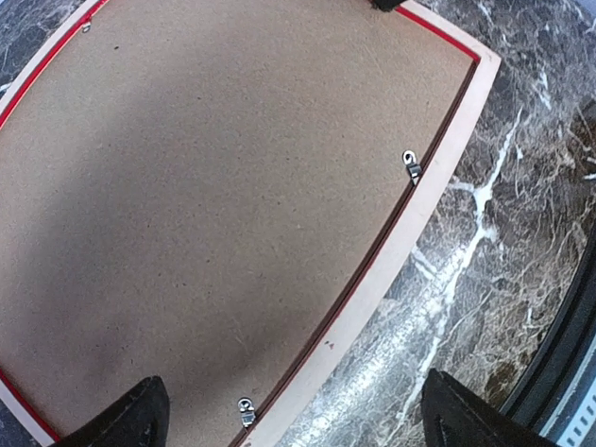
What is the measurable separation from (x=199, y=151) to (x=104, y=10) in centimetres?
18.8

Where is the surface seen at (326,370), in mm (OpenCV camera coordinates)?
(16, 82, 168)

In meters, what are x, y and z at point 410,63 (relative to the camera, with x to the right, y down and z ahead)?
(0.082, -0.115, 0.206)

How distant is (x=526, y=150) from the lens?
0.210 m

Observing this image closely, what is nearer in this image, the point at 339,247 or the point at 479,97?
the point at 339,247

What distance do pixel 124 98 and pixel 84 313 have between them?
0.481ft

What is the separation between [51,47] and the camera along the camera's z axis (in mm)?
200

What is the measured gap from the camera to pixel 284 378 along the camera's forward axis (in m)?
0.166

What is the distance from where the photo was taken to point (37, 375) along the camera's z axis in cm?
15.7

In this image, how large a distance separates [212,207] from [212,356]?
0.085 meters

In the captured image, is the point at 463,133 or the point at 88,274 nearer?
the point at 88,274

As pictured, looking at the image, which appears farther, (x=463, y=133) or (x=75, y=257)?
(x=463, y=133)

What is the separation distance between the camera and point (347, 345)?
0.560 feet

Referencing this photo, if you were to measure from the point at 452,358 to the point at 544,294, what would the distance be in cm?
9.1

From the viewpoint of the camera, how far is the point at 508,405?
6.82 inches

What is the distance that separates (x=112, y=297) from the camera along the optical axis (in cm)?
17.0

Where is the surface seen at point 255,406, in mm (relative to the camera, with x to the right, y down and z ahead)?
(-24, 104, 163)

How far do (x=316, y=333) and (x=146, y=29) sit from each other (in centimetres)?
25.1

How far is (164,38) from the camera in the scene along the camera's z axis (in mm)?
203

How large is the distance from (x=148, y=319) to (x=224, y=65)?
0.170 m

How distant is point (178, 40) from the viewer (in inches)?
7.96
